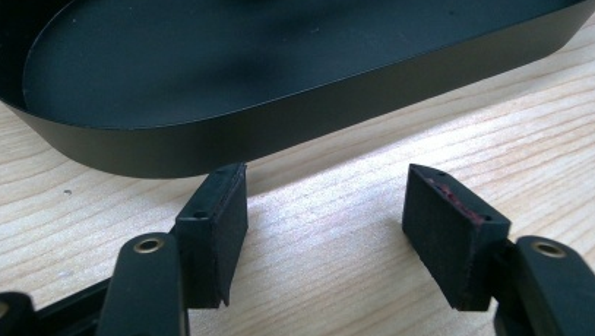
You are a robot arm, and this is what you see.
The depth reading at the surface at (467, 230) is 2.6 inches.
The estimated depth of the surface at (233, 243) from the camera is 3.1 inches.
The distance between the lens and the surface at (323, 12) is 6.5 inches.
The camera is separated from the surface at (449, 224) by 2.8 inches.
